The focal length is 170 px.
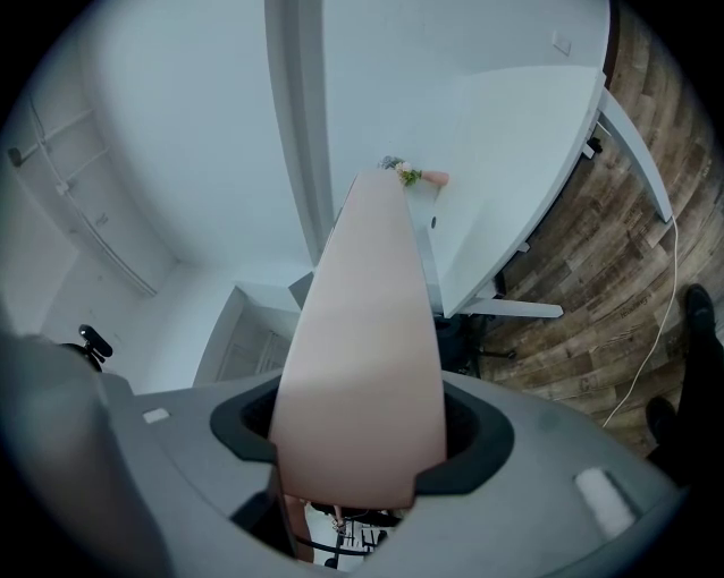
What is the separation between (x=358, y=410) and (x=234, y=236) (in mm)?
1357

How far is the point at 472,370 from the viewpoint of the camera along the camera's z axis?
1312 mm

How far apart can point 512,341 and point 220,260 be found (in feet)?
8.040

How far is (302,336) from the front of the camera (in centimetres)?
8.9

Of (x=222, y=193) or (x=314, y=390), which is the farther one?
(x=222, y=193)

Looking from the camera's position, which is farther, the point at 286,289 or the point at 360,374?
the point at 286,289

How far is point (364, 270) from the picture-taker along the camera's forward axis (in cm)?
11.3

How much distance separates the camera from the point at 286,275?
1167 millimetres

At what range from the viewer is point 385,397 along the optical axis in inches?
2.82

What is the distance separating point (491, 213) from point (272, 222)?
1.034m

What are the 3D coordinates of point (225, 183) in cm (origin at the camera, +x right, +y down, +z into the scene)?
(-72.6, -56.1, 66.9)

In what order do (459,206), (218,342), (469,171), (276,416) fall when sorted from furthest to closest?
(218,342), (459,206), (469,171), (276,416)

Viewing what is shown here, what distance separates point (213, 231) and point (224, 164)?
578 mm

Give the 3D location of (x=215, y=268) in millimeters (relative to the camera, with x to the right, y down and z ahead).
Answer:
(-1384, -193, 1307)

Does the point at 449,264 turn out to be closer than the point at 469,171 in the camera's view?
No

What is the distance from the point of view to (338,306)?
0.328ft

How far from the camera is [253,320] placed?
3.000m

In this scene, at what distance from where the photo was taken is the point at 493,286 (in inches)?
45.99

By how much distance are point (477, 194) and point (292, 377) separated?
64.7 centimetres

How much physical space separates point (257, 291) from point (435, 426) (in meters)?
1.483

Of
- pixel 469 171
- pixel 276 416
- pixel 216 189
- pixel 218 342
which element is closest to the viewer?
pixel 276 416

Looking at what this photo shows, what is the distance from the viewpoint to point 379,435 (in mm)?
61

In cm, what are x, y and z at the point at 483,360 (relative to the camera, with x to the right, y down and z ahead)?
(108.9, 64.8, 127.2)
